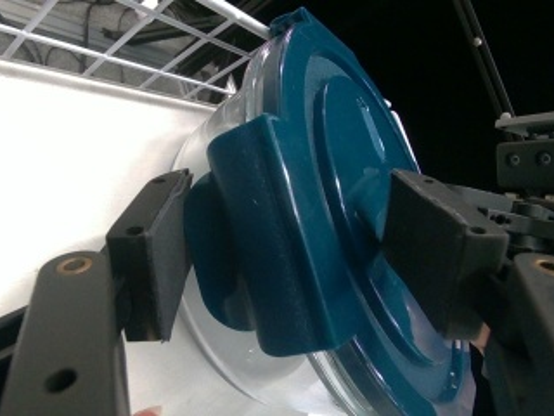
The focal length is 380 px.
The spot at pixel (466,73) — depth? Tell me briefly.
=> The spot at pixel (466,73) sits 116.5 cm from the camera.
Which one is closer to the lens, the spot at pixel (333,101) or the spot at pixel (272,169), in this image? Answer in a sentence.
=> Measured from the camera, the closer of the spot at pixel (333,101) and the spot at pixel (272,169) is the spot at pixel (272,169).
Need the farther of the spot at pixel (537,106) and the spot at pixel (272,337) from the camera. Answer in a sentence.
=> Between the spot at pixel (537,106) and the spot at pixel (272,337), the object deeper in the scene is the spot at pixel (537,106).
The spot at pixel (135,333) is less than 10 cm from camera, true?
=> Yes
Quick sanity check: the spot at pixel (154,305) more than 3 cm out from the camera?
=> Yes
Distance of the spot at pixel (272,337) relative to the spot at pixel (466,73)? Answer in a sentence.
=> The estimated distance from the spot at pixel (272,337) to the spot at pixel (466,73) is 131.3 cm.
